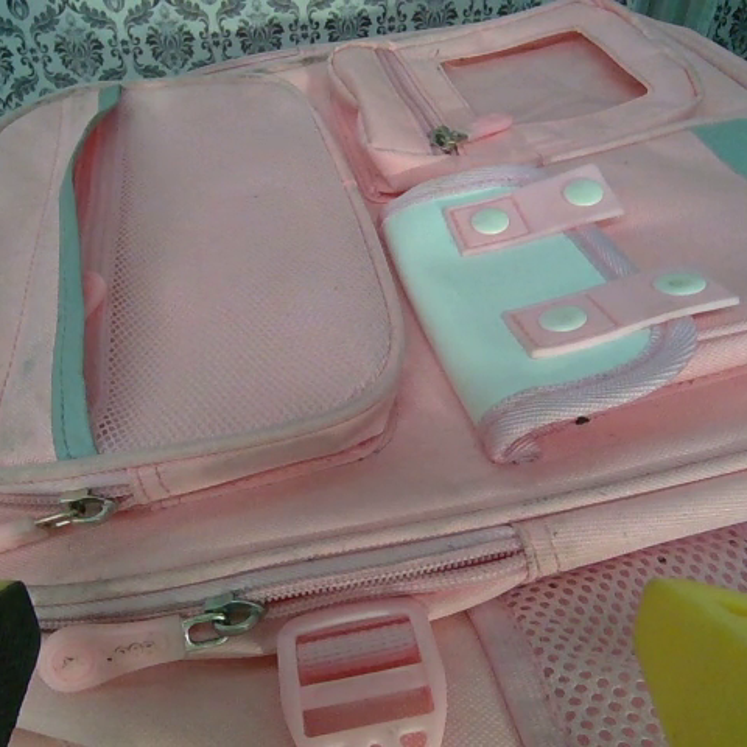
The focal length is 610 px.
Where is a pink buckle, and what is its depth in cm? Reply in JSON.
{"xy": [357, 677], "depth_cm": 12.4}
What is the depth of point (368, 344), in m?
0.173
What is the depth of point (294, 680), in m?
0.124
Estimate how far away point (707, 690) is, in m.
0.078
